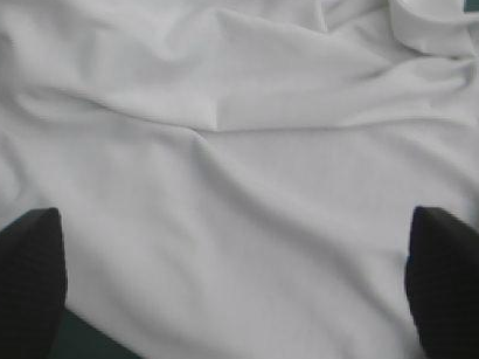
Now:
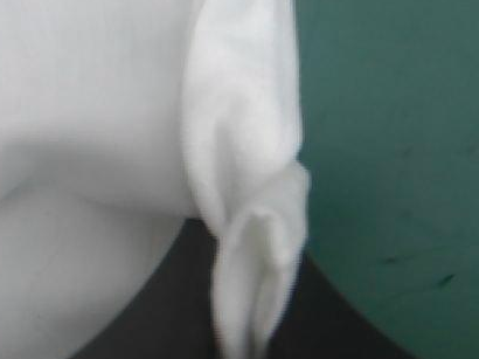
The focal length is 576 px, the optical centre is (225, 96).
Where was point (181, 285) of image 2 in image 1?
on the gripper
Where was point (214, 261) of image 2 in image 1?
on the gripper
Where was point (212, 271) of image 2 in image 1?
on the gripper
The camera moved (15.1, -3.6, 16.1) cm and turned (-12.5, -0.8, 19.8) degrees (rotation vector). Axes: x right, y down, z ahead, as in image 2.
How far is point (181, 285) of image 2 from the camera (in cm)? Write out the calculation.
In image 1: it moves with the camera, so can't triangulate
Depth by eye ≈ 8.7 cm
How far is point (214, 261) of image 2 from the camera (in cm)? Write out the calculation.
In image 1: it moves with the camera, so can't triangulate
Depth by eye ≈ 9.6 cm
